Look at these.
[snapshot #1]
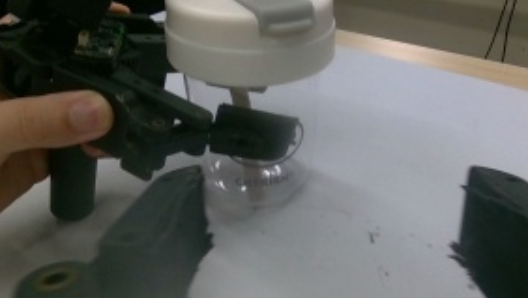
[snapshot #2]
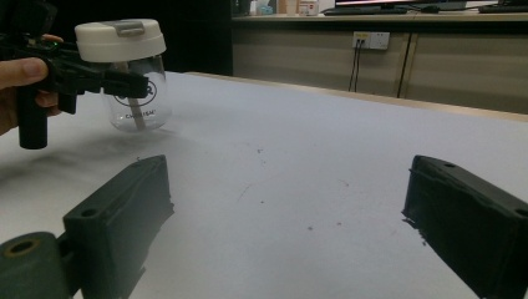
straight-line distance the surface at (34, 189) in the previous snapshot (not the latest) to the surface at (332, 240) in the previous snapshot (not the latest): 19.6 centimeters
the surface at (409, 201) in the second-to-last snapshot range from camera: 23.3 centimeters
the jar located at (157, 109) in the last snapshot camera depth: 30.7 centimeters
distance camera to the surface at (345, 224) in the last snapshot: 19.7 centimeters
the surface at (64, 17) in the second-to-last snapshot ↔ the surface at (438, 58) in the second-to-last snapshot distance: 40.1 centimeters
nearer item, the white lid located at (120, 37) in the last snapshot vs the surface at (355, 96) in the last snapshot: the white lid located at (120, 37) in the last snapshot
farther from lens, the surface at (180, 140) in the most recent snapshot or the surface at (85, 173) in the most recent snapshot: the surface at (180, 140) in the most recent snapshot
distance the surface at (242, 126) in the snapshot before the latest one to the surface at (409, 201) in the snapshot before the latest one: 11.8 centimeters
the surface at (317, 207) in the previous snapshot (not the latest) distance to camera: 23.6 centimeters
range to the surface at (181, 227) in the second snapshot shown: 20.1 centimeters
